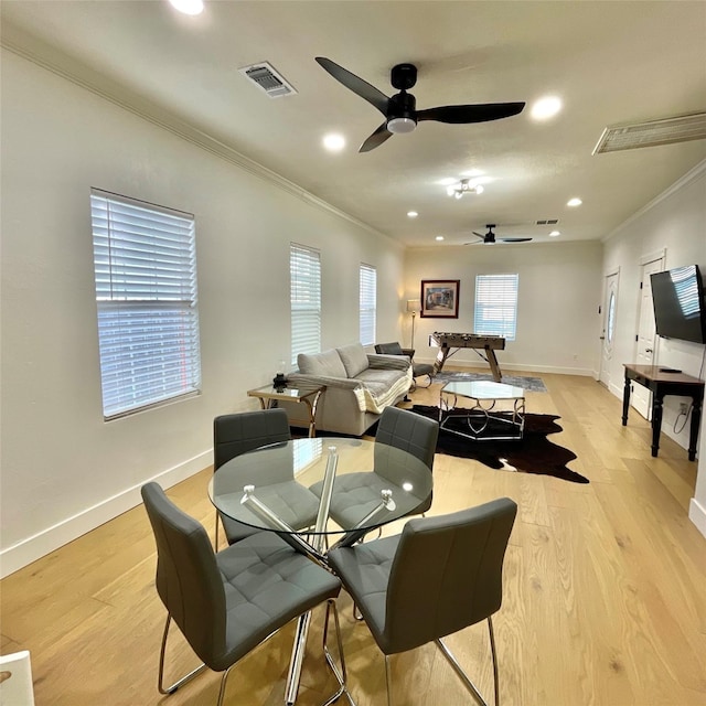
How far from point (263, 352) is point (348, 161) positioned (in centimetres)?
200

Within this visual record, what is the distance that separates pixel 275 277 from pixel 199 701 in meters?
3.45

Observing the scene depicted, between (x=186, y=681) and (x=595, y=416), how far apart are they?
16.9 feet

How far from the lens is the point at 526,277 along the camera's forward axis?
832 cm

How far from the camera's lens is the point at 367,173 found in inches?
157

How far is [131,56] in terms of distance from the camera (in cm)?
215

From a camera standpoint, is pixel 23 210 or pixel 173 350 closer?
pixel 23 210

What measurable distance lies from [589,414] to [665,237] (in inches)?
88.5

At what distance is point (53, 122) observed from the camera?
7.15ft

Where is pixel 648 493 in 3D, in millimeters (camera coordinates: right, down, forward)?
(2222, 1059, 3004)

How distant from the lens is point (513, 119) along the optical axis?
2.79 metres

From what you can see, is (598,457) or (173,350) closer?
(173,350)

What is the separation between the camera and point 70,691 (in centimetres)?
147

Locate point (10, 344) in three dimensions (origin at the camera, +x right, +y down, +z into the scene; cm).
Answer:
(-175, -4, 203)

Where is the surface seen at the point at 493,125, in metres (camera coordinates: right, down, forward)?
(1.02, -1.65, 2.88)

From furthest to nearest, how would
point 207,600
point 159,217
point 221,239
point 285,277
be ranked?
point 285,277, point 221,239, point 159,217, point 207,600

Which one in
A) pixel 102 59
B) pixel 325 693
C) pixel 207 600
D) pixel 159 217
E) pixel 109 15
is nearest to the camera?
pixel 207 600

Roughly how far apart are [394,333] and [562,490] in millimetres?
5805

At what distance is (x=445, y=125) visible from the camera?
2.88 meters

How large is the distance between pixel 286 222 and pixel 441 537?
12.9 ft

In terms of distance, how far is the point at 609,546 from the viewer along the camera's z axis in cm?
236

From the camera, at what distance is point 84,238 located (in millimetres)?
2361
